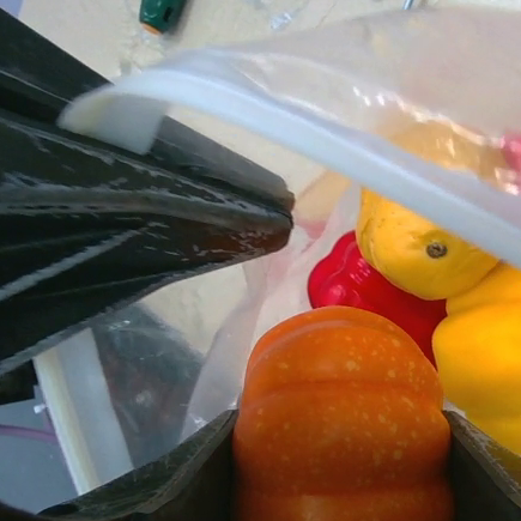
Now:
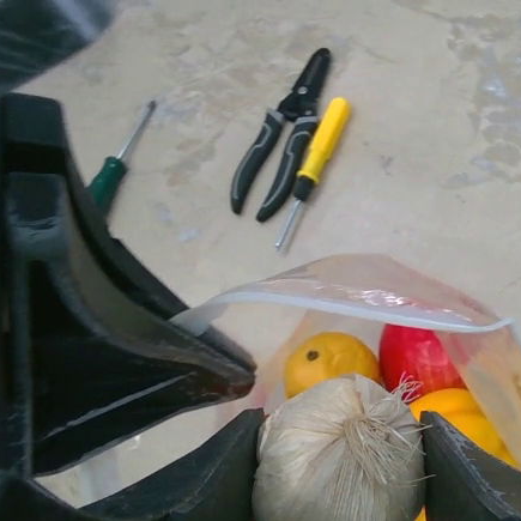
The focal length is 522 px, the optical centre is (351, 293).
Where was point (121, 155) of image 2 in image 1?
out of view
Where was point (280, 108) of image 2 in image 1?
out of view
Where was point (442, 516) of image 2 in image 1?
on the gripper
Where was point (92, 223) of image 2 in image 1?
moved
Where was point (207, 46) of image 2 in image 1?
out of view
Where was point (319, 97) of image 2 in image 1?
out of view
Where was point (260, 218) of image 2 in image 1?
out of view
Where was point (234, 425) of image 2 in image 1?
on the gripper
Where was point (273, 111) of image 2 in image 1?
out of view
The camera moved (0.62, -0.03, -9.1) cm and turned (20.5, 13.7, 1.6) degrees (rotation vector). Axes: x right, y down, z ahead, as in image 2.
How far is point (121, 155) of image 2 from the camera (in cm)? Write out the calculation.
Same point in image 1: out of view, so can't triangulate
Estimated depth ≈ 52.0 cm
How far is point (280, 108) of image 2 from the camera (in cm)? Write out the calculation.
Same point in image 1: out of view, so can't triangulate
Estimated depth ≈ 47.7 cm
